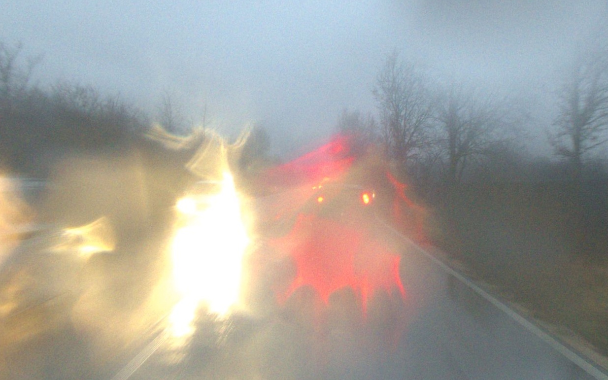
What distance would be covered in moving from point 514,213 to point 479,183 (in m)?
1.84

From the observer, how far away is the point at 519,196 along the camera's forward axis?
1128 inches

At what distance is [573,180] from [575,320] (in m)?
10.3

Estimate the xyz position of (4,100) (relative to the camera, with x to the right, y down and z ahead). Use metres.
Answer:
(-9.51, -2.72, 25.84)

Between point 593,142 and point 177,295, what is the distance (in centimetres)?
1248

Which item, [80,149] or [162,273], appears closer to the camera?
[162,273]

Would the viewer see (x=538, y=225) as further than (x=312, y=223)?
Yes

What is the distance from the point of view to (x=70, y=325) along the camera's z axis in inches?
336

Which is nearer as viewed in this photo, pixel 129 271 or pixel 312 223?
pixel 129 271

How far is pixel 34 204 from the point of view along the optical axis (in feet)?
31.1

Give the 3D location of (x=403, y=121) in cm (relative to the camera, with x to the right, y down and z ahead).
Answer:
(732, -477, 5804)

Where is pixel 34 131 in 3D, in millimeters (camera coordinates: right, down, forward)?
(-9353, -1942, 28215)

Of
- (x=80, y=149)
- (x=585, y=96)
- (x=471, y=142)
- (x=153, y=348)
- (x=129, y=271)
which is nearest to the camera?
(x=153, y=348)

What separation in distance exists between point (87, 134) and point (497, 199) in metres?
17.2

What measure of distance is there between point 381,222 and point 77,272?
35.3 feet

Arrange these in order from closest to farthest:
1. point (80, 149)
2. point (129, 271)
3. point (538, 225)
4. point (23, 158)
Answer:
point (129, 271), point (538, 225), point (23, 158), point (80, 149)

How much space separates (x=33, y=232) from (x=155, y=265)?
5.91 meters

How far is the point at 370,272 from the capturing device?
63.0ft

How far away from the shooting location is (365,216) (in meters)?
19.1

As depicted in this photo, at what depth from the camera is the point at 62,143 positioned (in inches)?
1248

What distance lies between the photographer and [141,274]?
12824mm

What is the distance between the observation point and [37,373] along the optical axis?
6.45 metres

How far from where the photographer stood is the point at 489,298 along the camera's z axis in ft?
35.3
